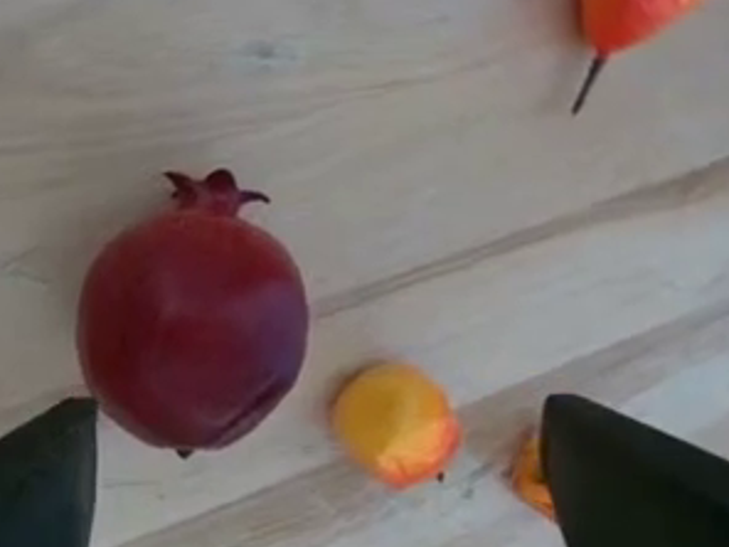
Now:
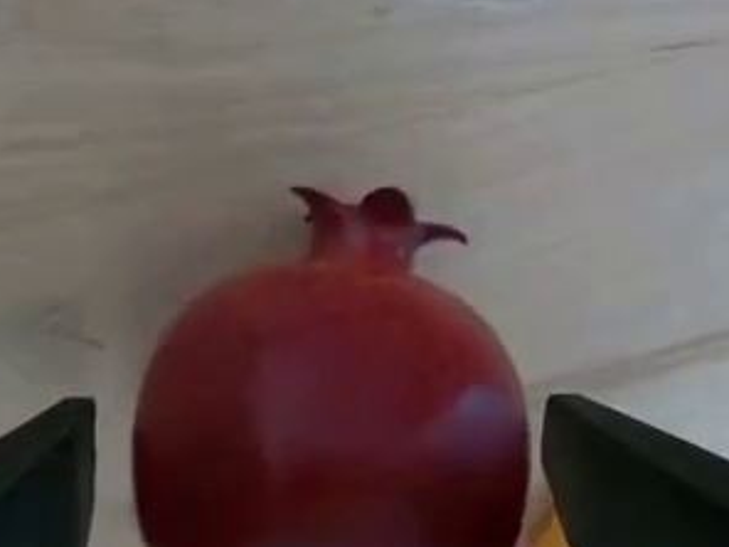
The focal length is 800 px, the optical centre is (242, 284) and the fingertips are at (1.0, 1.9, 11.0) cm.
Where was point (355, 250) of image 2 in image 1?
[204, 207]
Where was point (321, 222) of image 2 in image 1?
[183, 194]
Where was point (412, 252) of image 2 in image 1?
[238, 207]
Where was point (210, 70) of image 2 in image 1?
[112, 103]
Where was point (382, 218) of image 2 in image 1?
[218, 187]
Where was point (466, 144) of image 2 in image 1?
[266, 144]
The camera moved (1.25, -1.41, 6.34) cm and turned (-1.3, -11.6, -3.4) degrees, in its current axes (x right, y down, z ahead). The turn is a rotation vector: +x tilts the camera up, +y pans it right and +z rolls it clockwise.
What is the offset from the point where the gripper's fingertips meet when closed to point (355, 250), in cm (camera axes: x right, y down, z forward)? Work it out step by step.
Same point in image 1: (204, 207)
Lens distortion: small
With the camera's turn undone = (204, 207) rotated by (1.3, 11.6, 3.4) degrees = (372, 190)
Shift in y = 190 - 250 = -60 px
Pixels from centre = 190 - 284 = -94 px
Depth = (focal length × move down - pixels from centre × move ahead) / shift = (800 × (-1.41) - (-94) × 6.34) / (-60) = (-1128 - (-595.96)) / (-60) = -532.04 / (-60) = 8.9 cm
Right of the camera = (x - centre x) × depth / focal length = (355 - 242) × 8.9 / 800 = 1.3 cm
Down from the camera = (y - centre y) × depth / focal length = (250 - 284) × 8.9 / 800 = -0.4 cm
Offset = (right, down, depth) - fingertips = (1.3, -0.4, 8.9) - (1.0, 1.9, 11.0) = (0.3, -2.3, -2.1) cm
Between the fingers? no
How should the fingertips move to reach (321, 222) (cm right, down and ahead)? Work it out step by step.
Same point in image 1: (183, 194)
Lens distortion: small
With the camera's turn undone = (183, 194) rotated by (1.3, 11.6, 3.4) degrees = (352, 176)
Shift in y = 176 - 222 = -46 px
Pixels from centre = 176 - 284 = -108 px
Depth = (focal length × move down - pixels from centre × move ahead) / shift = (800 × (-1.41) - (-108) × 6.34) / (-46) = (-1128 - (-684.72)) / (-46) = -443.28 / (-46) = 9.6 cm
Right of the camera = (x - centre x) × depth / focal length = (321 - 242) × 9.6 / 800 = 0.9 cm
Down from the camera = (y - centre y) × depth / focal length = (222 - 284) × 9.6 / 800 = -0.7 cm
Offset = (right, down, depth) - fingertips = (0.9, -0.7, 9.6) - (1.0, 1.9, 11.0) = (-0.1, -2.6, -1.4) cm
Between the fingers? no
